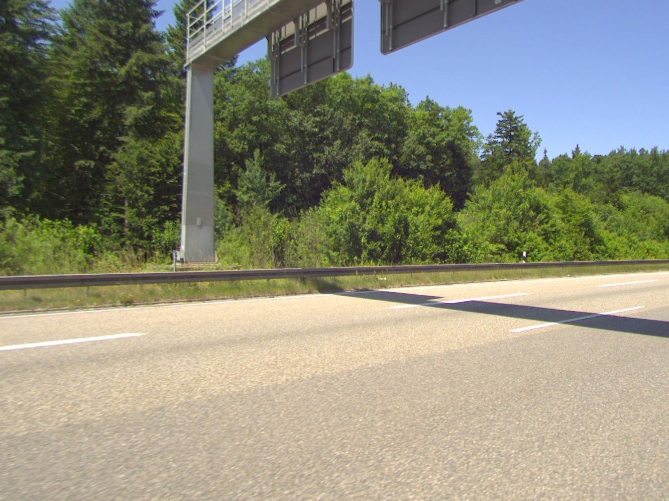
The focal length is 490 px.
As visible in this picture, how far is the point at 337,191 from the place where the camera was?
28.0 metres

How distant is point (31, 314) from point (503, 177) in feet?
95.2

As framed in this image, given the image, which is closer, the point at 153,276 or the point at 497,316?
the point at 497,316

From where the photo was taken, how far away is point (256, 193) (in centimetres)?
4379

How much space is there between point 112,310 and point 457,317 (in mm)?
7909

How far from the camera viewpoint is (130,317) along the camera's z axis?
10.6 meters

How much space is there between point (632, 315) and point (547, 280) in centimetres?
1184

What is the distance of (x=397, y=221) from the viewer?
24.7m

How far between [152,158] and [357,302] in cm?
3245

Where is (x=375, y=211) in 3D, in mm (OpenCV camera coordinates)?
(2028, -1819, 24217)

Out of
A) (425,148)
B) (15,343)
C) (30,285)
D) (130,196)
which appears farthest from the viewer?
(425,148)

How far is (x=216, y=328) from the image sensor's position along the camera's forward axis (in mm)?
9149

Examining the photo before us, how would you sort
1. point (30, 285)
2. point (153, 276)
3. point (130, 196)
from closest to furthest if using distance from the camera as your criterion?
point (30, 285) < point (153, 276) < point (130, 196)

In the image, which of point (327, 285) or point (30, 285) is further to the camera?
point (327, 285)

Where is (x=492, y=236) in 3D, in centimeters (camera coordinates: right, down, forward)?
(1006, -88, 3094)

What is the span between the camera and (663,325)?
915 cm

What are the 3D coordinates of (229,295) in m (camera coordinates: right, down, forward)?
(-3.05, 1.28, 14.74)

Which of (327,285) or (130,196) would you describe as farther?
(130,196)

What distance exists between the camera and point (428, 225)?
2635 centimetres

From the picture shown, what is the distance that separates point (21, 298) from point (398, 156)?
48048 millimetres

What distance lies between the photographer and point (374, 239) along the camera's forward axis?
2471cm

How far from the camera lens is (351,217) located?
24.1 m

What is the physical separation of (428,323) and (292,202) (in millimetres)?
38014
